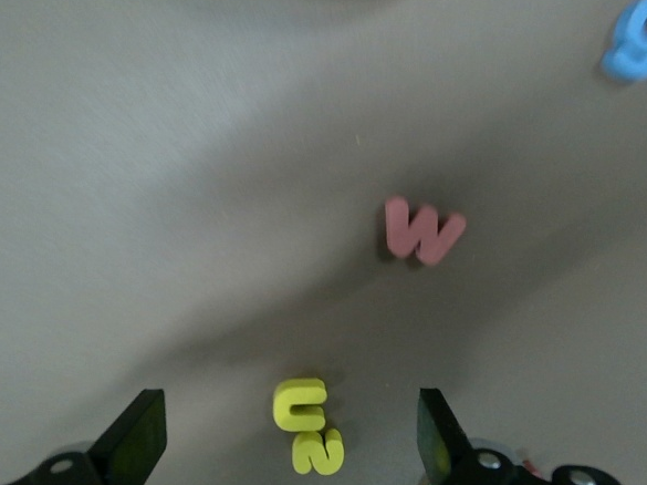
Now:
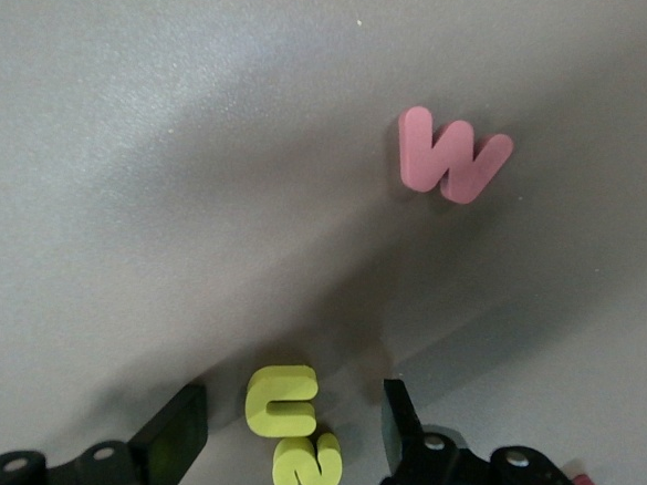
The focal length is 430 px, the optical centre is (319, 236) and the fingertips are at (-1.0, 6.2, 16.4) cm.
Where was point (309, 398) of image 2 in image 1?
[320, 403]
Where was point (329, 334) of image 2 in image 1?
[334, 356]
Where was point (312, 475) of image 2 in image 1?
[321, 460]
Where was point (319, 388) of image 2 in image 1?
[327, 395]
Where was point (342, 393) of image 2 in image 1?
[344, 399]
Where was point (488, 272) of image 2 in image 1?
[449, 312]
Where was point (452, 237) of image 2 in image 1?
[423, 287]
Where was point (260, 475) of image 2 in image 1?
[281, 459]
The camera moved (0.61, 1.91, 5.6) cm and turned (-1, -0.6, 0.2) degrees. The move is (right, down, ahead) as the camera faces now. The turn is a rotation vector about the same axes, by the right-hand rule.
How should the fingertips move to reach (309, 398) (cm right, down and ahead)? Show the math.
In image 1: (320, 403)
Lens distortion: small
Corrected for the turn = (320, 403) rotated by (1, 0.6, -0.2) degrees = (325, 394)
Disparity in x = 325 - 309 = 16 px
Pixels from centre = 325 - 319 = 6 px
Depth = (focal length × move right - pixels from centre × move ahead) / disparity = (430 × 0.61 - 6 × 5.6) / 16 = (262.3 - 33.6) / 16 = 228.7 / 16 = 14.3 cm
Right of the camera = (x - centre x) × depth / focal length = (309 - 319) × 14.3 / 430 = -0.3 cm
Down from the camera = (y - centre y) × depth / focal length = (398 - 236) × 14.3 / 430 = 5.4 cm
Offset = (right, down, depth) - fingertips = (-0.3, 5.4, 14.3) - (-1.0, 6.2, 16.4) = (0.7, -0.8, -2.1) cm
Would the fingertips close on that exact spot? maybe
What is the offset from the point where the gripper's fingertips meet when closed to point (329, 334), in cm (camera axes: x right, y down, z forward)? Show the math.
In image 1: (334, 356)
Lens distortion: small
Corrected for the turn = (334, 356) rotated by (1, 0.6, -0.2) degrees = (339, 348)
Disparity in y = 348 - 334 = 14 px
Pixels from centre = 348 - 236 = 112 px
Depth = (focal length × move down - pixels from centre × move ahead) / disparity = (430 × 1.91 - 112 × 5.6) / 14 = (821.3 - 627.2) / 14 = 194.1 / 14 = 13.9 cm
Right of the camera = (x - centre x) × depth / focal length = (329 - 319) × 13.9 / 430 = 0.3 cm
Down from the camera = (y - centre y) × depth / focal length = (334 - 236) × 13.9 / 430 = 3.2 cm
Offset = (right, down, depth) - fingertips = (0.3, 3.2, 13.9) - (-1.0, 6.2, 16.4) = (1.3, -3.0, -2.5) cm
Would the fingertips close on that exact spot? no
